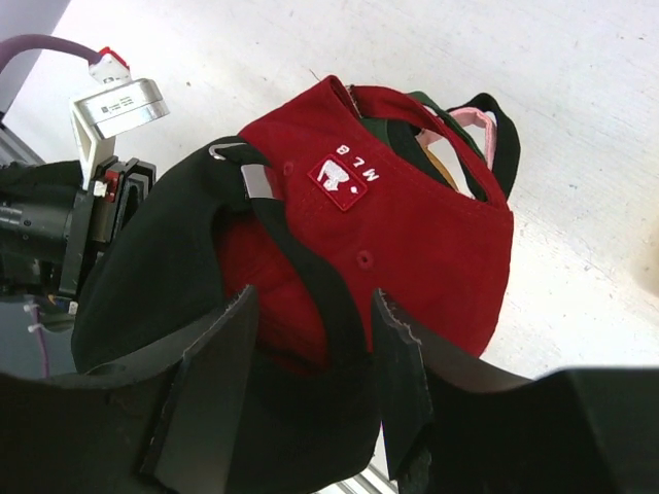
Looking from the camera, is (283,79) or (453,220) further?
(283,79)

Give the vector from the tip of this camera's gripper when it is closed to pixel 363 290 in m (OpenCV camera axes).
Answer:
(0.022, 0.000, 0.031)

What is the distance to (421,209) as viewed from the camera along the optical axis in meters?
0.186

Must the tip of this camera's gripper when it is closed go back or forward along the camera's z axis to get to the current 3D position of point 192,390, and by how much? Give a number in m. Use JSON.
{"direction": "back", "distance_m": 0.070}

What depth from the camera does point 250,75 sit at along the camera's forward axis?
481mm

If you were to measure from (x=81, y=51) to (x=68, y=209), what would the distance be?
95 mm

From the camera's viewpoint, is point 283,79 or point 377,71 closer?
point 377,71

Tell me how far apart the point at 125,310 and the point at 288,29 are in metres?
0.414

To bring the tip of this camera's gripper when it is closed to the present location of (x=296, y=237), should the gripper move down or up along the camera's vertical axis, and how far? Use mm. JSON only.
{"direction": "up", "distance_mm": 24}

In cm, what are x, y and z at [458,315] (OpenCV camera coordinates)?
(6.1, 2.9, 19.0)

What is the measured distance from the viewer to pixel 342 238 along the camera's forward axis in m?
0.182

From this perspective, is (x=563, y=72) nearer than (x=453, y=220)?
No

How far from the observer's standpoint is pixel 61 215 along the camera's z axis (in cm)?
24.9

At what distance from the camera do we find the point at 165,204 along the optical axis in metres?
0.183

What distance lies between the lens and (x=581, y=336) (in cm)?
36.7

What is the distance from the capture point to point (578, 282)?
370 mm

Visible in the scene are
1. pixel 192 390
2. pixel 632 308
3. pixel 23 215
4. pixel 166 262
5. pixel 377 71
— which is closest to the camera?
pixel 192 390

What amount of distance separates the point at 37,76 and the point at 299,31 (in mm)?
412

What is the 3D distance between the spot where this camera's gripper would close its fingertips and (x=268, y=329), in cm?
4.2

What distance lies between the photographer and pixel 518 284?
38.4 centimetres

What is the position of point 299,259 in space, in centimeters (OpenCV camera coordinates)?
(-1.3, 0.3, 17.6)

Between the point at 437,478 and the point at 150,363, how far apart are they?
2.23 inches

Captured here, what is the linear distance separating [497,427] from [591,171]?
0.407 m

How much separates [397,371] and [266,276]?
105 millimetres

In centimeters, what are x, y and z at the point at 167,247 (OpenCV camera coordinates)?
(-7.0, -0.2, 17.4)

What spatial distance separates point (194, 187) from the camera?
0.185 m

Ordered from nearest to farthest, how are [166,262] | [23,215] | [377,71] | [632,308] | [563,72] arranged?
1. [166,262]
2. [23,215]
3. [632,308]
4. [563,72]
5. [377,71]
